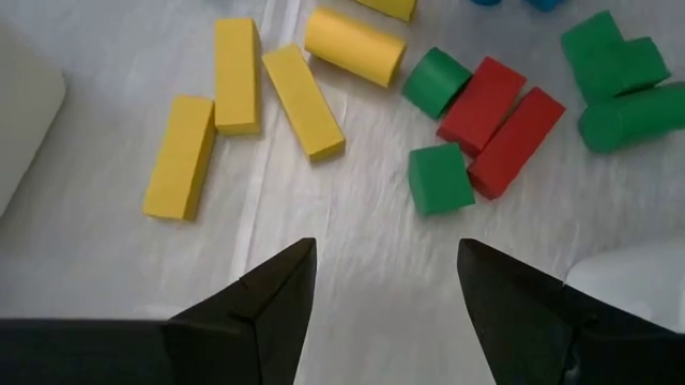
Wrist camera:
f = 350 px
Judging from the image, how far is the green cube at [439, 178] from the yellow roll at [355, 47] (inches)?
3.7 inches
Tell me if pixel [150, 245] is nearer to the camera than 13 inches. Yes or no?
yes
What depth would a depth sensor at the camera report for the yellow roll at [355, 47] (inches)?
8.3 inches
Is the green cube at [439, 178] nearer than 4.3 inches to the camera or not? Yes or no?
no
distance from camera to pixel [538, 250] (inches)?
8.3 inches
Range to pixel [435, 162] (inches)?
7.9 inches
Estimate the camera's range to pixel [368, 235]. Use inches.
8.3 inches
